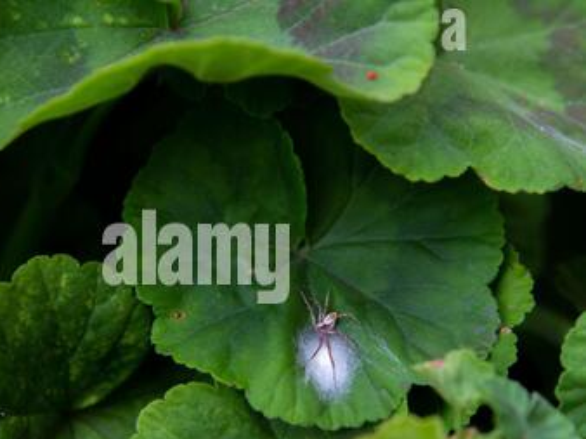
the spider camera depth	37.2 centimeters.
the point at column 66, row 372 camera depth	38.0 centimeters.
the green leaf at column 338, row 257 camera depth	38.2 centimeters.
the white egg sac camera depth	37.0 centimeters.
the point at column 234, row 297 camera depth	37.5 centimeters.
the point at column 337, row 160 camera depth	38.9 centimeters.
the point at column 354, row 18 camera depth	36.0 centimeters.
